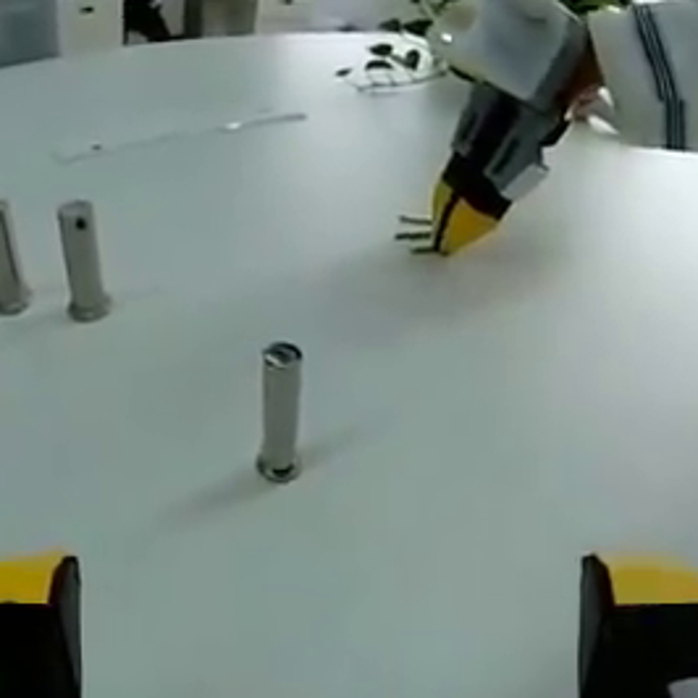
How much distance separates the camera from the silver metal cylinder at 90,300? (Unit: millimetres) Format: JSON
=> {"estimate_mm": 289}
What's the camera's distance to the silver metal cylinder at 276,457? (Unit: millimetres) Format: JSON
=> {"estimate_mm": 218}
